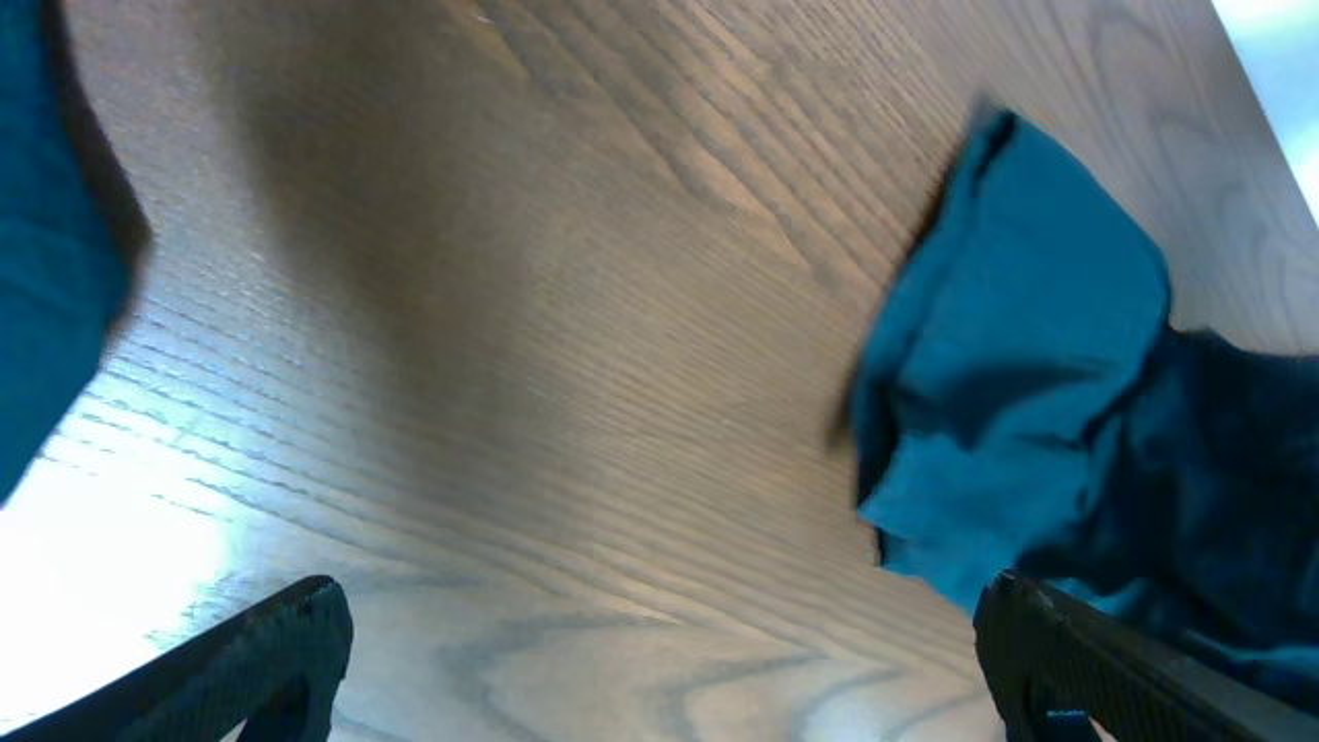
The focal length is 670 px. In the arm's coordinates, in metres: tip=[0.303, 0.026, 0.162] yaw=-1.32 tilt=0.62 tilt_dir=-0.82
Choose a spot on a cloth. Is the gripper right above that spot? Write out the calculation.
Cloth: at (1087, 446)
Spot straight below the gripper: (404, 393)
Offset right in the picture ~ 0.420 m
Offset up in the picture ~ -0.074 m
Picture right, in the arm's axes = (cos(yaw), sin(yaw)) = (cos(-1.32), sin(-1.32)) = (0.248, -0.969)
Picture up, in the arm's axes = (-sin(yaw), cos(yaw)) = (0.969, 0.248)
Move = offset right * picture right + offset up * picture up = 0.420 * (0.248, -0.969) + (-0.074) * (0.969, 0.248) = (0.032, -0.425) m
Goal = tip + move = (0.303, 0.026) + (0.032, -0.425) = (0.335, -0.399) m
Distance to move = sqrt(0.032**2 + (-0.425)**2) = 0.426 m
Lined up (within 0.02 m)? 0.426 >= 0.02, so no
